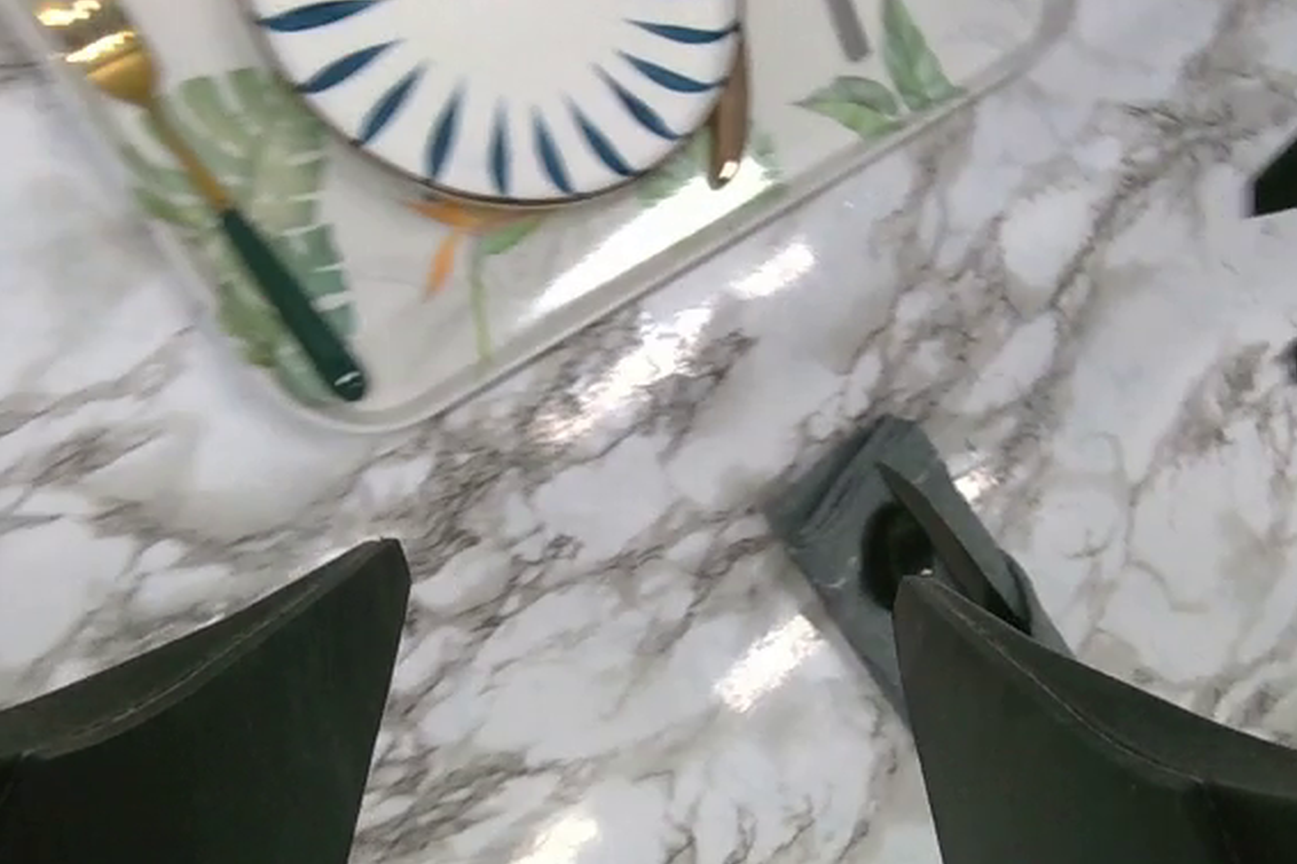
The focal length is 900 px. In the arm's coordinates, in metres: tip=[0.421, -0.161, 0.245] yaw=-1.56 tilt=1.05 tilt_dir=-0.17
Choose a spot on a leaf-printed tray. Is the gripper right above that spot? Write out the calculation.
Leaf-printed tray: pixel (881, 21)
Where the gripper would land: (504, 610)
Gap right in the picture ≈ 0.171 m
Gap up in the picture ≈ 0.281 m
Picture right, in the arm's axes = (cos(yaw), sin(yaw)) = (cos(-1.56), sin(-1.56)) = (0.011, -1.000)
Picture up, in the arm's axes = (-sin(yaw), cos(yaw)) = (1.000, 0.011)
Move = gap right × picture right + gap up × picture up = 0.171 × (0.011, -1.000) + 0.281 × (1.000, 0.011) = (0.283, -0.168) m
Target = tip + move = (0.421, -0.161) + (0.283, -0.168) = (0.704, -0.329) m
Distance to move = √(0.283² + (-0.168)²) = 0.329 m
Lined up (within 0.02 m)? 0.329 ≥ 0.02, so no
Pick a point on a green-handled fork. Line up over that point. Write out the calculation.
Green-handled fork: pixel (74, 5)
Where the gripper would land: (504, 610)
Gap right in the picture ≈ -0.164 m
Gap up in the picture ≈ 0.219 m
Picture right, in the arm's axes = (cos(yaw), sin(yaw)) = (cos(-1.56), sin(-1.56)) = (0.011, -1.000)
Picture up, in the arm's axes = (-sin(yaw), cos(yaw)) = (1.000, 0.011)
Move = gap right × picture right + gap up × picture up = -0.164 × (0.011, -1.000) + 0.219 × (1.000, 0.011) = (0.217, 0.166) m
Target = tip + move = (0.421, -0.161) + (0.217, 0.166) = (0.638, 0.005) m
Distance to move = √(0.217² + 0.166²) = 0.273 m
Already lined up (within 0.02 m)? 0.273 ≥ 0.02, so no
